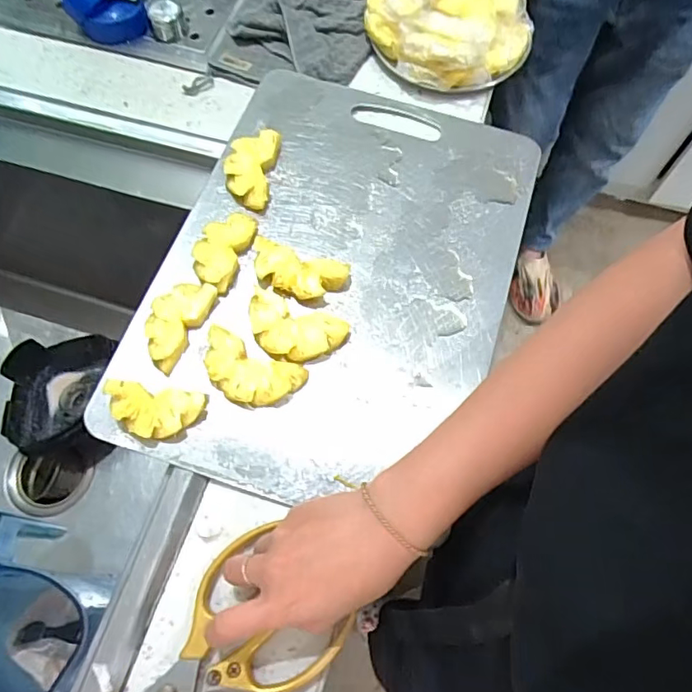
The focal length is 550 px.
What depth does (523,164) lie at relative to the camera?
503mm

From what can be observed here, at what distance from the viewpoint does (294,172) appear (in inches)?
19.31

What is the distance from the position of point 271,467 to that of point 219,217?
0.21m

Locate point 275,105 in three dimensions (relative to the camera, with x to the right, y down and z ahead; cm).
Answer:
(-6.6, -22.4, 51.3)

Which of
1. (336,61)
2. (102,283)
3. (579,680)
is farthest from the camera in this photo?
(102,283)

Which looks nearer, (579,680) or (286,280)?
(579,680)

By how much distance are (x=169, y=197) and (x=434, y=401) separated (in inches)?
12.04

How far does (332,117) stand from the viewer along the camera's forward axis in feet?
1.69

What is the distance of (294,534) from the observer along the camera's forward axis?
1.064 feet

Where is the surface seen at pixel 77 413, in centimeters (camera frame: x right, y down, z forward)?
(-33.5, 8.4, 68.7)

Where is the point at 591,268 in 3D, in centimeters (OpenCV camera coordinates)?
(58.9, -18.5, 131.9)

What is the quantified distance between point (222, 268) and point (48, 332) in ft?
1.46

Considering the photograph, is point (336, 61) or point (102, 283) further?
point (102, 283)

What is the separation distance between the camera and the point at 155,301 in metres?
0.43

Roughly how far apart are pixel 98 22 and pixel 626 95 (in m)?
0.76

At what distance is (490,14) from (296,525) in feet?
1.67

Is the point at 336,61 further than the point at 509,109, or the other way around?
the point at 509,109

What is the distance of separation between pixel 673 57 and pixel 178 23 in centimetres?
71.7

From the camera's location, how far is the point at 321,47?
1.750 feet

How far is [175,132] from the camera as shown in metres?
0.52

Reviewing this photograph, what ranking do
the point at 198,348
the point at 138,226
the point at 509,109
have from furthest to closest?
the point at 509,109, the point at 138,226, the point at 198,348

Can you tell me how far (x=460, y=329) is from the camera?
444mm

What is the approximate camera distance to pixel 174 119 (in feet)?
1.71
